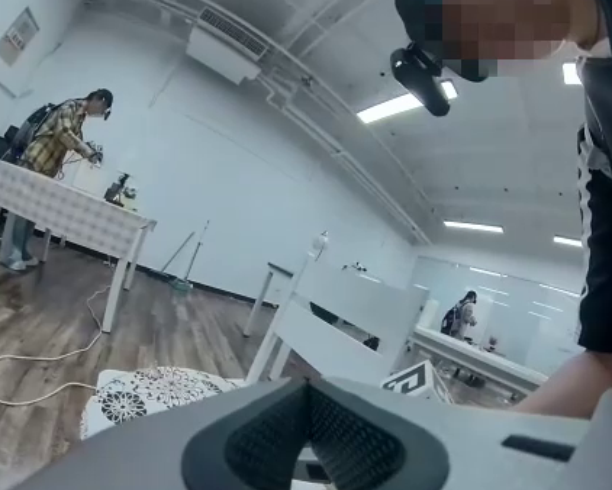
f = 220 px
At what distance from the camera does the cushion at pixel <157, 397> appear? -> 0.31 meters.
how far away is the cushion at pixel <157, 397> from the point at <392, 202> -> 4.65 meters.
Please tell me the depth of the point at <298, 179> as seen from the camera. -> 3.68 meters.
Farther one, the point at <459, 152> or the point at <157, 324>? -> The point at <459, 152>.
What depth does the camera see the point at <306, 80> at? -> 2.33 meters.
At what distance from the camera does the point at <392, 202> appear? -> 4.32 meters.
Who is nearer to the camera, the point at <464, 209> or the point at <158, 96>? -> The point at <158, 96>.
